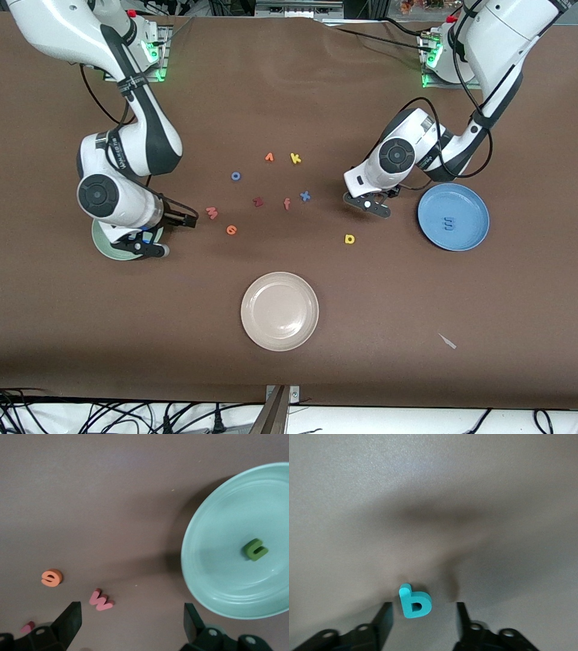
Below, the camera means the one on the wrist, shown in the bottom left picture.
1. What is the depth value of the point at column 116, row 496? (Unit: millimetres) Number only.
216
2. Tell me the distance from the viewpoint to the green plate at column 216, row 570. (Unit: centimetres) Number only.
23.9
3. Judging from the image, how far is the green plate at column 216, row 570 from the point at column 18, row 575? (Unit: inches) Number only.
11.1
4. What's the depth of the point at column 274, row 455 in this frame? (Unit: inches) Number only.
7.8
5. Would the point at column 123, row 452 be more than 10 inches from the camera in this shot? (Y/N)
N
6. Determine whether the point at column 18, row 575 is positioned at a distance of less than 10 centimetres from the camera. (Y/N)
N
